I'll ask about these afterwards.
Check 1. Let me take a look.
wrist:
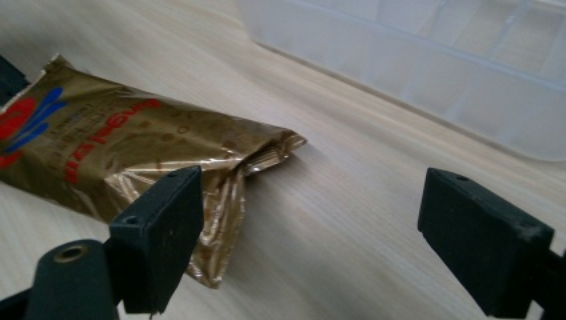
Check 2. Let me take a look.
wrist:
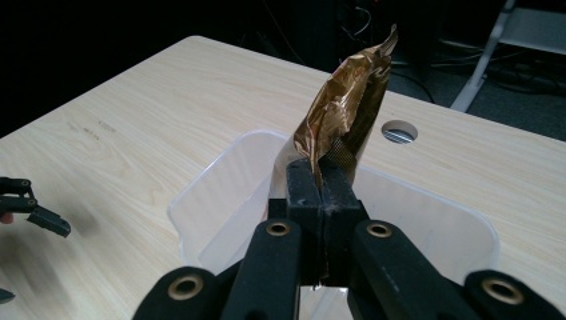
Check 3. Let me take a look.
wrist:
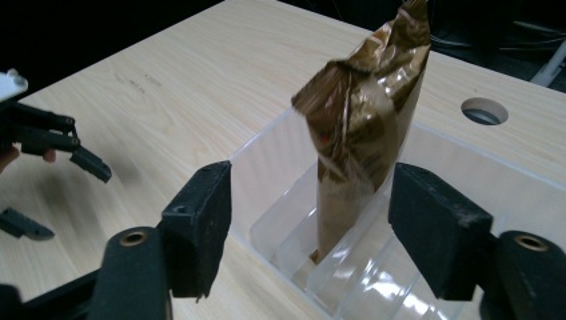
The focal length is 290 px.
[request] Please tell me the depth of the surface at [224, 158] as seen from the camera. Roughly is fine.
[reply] 13 in
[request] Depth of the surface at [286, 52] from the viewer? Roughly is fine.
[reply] 18 in
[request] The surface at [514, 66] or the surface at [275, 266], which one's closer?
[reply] the surface at [275, 266]
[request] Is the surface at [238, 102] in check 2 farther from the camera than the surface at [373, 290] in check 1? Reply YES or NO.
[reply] YES
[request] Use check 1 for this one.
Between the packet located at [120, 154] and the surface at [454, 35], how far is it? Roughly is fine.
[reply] 8 in
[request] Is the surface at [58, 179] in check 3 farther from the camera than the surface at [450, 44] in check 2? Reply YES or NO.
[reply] NO
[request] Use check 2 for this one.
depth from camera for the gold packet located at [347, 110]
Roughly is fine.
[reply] 4 in
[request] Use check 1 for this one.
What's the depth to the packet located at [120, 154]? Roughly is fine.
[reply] 6 in
